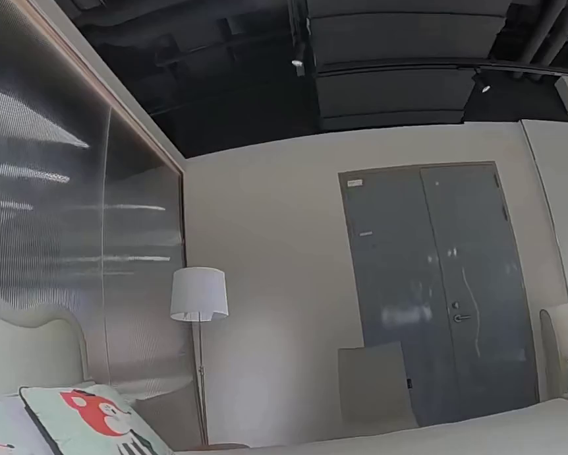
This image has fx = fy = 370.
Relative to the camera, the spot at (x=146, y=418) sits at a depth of 1.90 meters.
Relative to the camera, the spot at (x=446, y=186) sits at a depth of 3.08 meters.
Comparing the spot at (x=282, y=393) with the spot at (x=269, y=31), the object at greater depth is the spot at (x=269, y=31).
